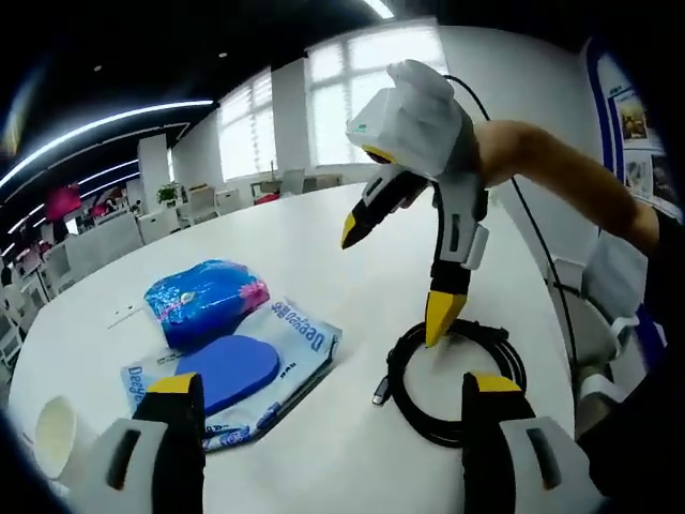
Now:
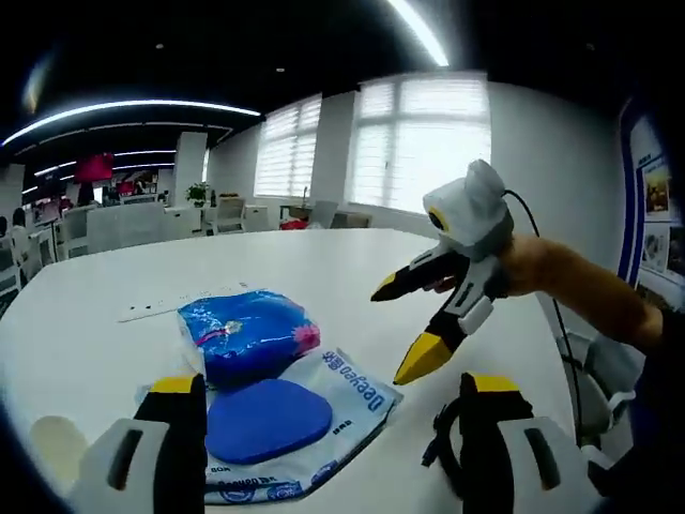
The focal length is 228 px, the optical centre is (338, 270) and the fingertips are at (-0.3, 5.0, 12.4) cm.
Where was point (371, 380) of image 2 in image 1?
[313, 321]
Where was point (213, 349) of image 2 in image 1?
[169, 319]
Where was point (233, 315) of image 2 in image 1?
[186, 288]
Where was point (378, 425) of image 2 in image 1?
[323, 364]
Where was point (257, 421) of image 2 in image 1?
[211, 375]
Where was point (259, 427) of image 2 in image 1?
[213, 381]
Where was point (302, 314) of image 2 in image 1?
[246, 272]
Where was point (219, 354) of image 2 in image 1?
[174, 322]
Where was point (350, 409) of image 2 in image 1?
[294, 352]
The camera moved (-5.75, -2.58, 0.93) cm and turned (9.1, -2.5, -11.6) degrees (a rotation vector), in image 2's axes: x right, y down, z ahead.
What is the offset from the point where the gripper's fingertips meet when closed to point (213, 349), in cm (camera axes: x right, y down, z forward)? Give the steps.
In image 1: (169, 319)
Lens distortion: too large to triangulate
Estimated depth ~ 16.2 cm
Right of the camera ~ -10.5 cm
Down from the camera ~ 6.6 cm
From the fingertips = (right, down, depth) - fingertips = (-10.5, 6.6, 16.2) - (-0.3, 5.0, 12.4) = (-10.2, 1.6, 3.8) cm
Between the fingers? no
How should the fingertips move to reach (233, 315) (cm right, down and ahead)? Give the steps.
In image 1: (186, 288)
Lens distortion: too large to triangulate
Estimated depth ~ 20.7 cm
Right of the camera ~ -10.5 cm
Down from the camera ~ 4.5 cm
From the fingertips = (right, down, depth) - fingertips = (-10.5, 4.5, 20.7) - (-0.3, 5.0, 12.4) = (-10.2, -0.5, 8.3) cm
Between the fingers? no
